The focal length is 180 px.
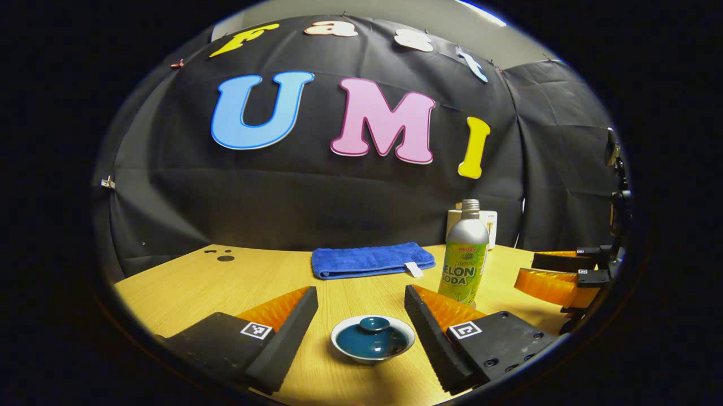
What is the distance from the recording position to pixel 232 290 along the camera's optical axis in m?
0.256

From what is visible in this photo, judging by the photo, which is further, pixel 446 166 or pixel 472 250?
pixel 446 166

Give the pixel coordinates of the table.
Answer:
(186,287)

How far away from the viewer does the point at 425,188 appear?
2.099ft

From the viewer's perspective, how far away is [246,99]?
377 millimetres

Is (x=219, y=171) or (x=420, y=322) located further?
(x=219, y=171)

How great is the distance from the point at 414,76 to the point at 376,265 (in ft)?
2.512

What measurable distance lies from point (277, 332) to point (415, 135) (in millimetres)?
658

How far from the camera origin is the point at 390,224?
0.640 meters

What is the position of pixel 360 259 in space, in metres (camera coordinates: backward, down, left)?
(-0.479, 0.163, -0.002)

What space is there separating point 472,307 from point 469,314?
20.9cm

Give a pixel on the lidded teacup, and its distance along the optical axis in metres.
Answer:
[373, 338], 0.120 metres

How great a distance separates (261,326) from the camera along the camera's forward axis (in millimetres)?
65

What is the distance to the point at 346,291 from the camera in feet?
1.081

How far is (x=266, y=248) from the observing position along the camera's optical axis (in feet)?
1.788

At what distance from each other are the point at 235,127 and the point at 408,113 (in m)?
0.564

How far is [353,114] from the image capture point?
1.605 ft

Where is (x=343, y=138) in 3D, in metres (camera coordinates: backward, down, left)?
(-0.507, -0.236, 0.049)

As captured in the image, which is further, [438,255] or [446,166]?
[446,166]
